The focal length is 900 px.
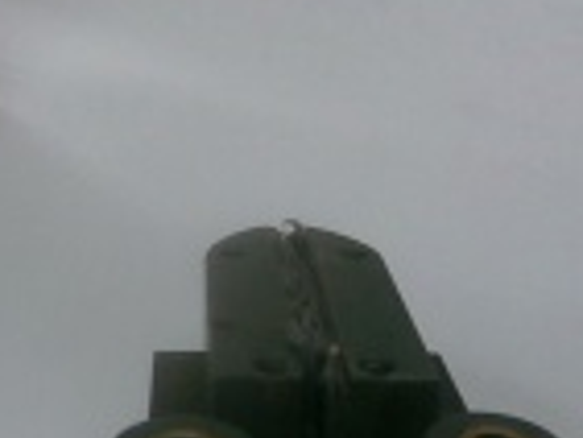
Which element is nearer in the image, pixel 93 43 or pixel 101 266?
pixel 101 266

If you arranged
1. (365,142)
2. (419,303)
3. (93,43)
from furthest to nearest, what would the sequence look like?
(93,43)
(365,142)
(419,303)

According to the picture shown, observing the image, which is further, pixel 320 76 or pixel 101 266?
pixel 320 76

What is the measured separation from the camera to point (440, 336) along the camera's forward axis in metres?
0.185

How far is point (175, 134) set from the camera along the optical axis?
22.1 centimetres

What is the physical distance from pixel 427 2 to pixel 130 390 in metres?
0.153

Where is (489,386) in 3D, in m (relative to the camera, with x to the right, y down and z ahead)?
(0.038, 0.033, 0.179)

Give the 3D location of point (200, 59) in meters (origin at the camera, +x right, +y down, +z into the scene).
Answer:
(-0.025, -0.043, 0.241)

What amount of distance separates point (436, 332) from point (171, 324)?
0.054m

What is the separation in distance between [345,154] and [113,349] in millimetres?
77

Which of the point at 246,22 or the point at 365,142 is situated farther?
the point at 246,22

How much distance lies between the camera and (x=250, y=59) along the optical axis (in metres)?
0.243

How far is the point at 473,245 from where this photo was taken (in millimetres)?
203

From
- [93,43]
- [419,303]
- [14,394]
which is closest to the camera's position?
[14,394]

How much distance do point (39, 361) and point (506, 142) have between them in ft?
0.408

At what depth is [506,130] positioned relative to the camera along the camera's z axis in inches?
9.07

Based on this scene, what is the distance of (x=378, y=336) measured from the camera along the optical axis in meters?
0.088

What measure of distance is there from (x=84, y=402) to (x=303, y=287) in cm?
8.1

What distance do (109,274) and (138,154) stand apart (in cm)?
3.7

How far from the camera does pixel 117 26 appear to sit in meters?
0.249

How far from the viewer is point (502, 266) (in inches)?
7.87

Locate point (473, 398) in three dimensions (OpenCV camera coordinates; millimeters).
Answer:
(34, 35, 176)

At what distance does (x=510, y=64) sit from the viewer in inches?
9.79
